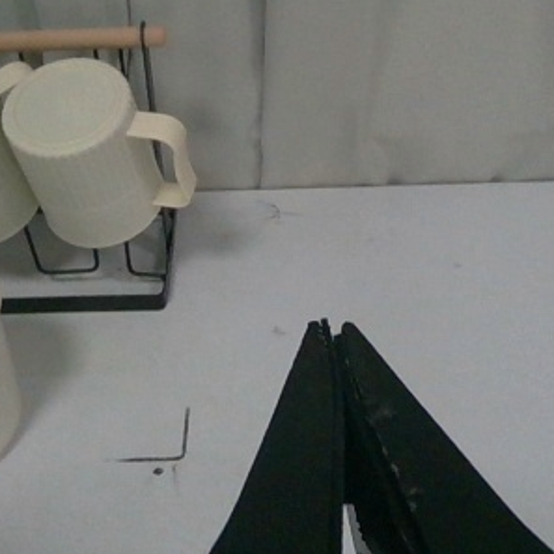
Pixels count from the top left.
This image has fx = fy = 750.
Q1. Find the true width of the small white mug at pixel 81,137. Measure in cm.
A1. About 8.0 cm.

Q2. Depth estimate for the small white mug at pixel 81,137, please. Measure in cm.
A2. About 41.1 cm.

Q3. The length of the small white mug at pixel 81,137 is what? Measure in cm.
A3. About 11.7 cm.

